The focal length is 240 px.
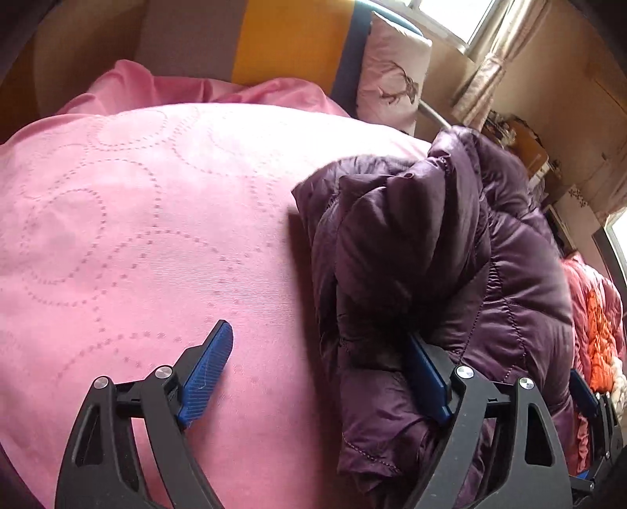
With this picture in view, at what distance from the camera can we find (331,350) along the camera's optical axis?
0.114 metres

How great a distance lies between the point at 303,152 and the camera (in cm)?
24.3

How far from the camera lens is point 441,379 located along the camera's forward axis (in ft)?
0.227

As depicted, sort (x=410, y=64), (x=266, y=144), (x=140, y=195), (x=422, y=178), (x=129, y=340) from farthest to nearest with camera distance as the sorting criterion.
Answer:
(x=410, y=64) > (x=266, y=144) > (x=140, y=195) > (x=129, y=340) > (x=422, y=178)

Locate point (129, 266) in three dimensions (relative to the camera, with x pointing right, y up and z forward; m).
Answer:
(-0.119, -0.004, 0.123)

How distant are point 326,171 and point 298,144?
11.4cm

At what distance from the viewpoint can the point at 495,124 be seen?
117.0cm

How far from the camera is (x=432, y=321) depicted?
0.325 feet

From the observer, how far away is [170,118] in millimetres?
218

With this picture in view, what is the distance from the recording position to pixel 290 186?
0.677 ft

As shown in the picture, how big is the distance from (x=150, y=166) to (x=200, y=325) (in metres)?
0.158

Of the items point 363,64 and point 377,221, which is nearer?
point 377,221

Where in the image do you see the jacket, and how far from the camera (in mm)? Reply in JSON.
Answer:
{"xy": [450, 255], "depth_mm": 90}

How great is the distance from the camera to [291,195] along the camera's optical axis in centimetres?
20.0

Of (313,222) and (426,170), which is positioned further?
(313,222)

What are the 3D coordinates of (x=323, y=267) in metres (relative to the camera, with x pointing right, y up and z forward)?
(0.005, -0.004, 0.128)

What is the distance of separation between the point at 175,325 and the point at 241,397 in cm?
5.4

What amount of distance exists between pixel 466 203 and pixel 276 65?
86.3cm
